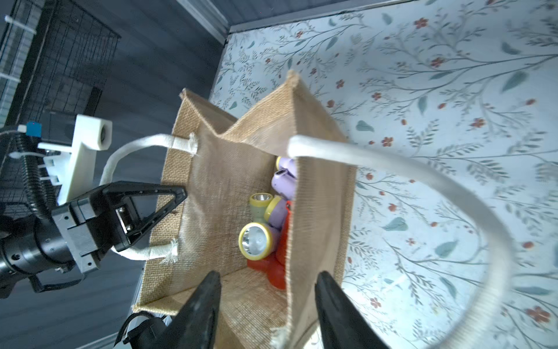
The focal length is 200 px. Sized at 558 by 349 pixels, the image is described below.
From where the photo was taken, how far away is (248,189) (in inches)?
13.75

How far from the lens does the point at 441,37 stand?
1.007ft

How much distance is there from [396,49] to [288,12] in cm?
31.4

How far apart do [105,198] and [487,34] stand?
1.713ft

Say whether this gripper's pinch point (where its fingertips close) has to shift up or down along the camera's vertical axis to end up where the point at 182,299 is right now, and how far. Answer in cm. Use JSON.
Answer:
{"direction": "down", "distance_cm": 9.2}

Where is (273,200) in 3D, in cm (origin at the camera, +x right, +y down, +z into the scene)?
(0.3, 4.5, 32.8)

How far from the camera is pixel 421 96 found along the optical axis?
309 mm

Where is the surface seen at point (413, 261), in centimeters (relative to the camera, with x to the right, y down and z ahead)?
(20.5, 12.0, 28.1)

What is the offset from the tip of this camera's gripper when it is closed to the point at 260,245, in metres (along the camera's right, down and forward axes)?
(-0.017, 0.052, 0.196)

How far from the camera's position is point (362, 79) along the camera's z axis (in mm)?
364

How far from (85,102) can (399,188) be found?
550 mm

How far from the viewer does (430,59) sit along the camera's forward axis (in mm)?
310

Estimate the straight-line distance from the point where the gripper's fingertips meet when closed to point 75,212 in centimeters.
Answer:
19.1

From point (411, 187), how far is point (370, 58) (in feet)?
0.75

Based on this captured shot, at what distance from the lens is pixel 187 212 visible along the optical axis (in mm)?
251

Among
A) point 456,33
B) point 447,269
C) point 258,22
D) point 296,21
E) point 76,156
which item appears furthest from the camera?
point 258,22

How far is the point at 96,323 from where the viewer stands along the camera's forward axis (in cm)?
58.2

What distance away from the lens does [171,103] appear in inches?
23.78

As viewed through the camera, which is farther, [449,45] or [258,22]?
[258,22]

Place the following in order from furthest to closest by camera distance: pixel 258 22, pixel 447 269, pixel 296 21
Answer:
pixel 258 22 → pixel 296 21 → pixel 447 269

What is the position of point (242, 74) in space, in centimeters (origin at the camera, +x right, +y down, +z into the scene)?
(-8.0, -25.3, 54.9)

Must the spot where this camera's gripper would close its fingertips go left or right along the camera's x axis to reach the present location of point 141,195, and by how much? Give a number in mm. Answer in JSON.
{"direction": "left", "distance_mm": 144}

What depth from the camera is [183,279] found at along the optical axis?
25.0cm

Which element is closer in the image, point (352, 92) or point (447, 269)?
point (447, 269)

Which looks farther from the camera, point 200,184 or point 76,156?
point 200,184

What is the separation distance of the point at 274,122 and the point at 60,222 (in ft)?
0.66

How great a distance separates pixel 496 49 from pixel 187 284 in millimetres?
515
